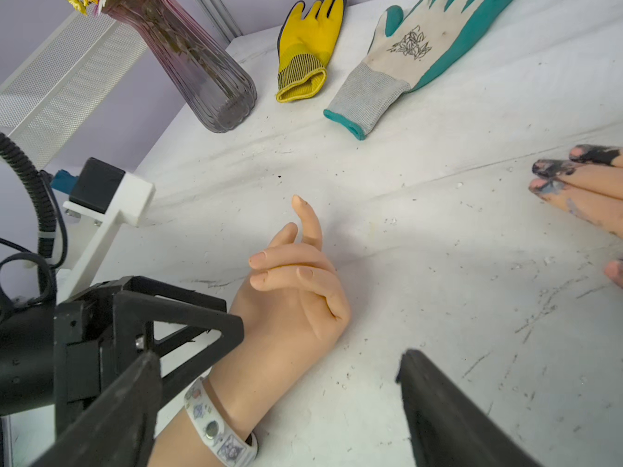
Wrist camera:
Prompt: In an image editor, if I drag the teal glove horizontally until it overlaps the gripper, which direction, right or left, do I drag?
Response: Left

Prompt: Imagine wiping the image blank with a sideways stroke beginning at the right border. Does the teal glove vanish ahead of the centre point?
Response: Yes

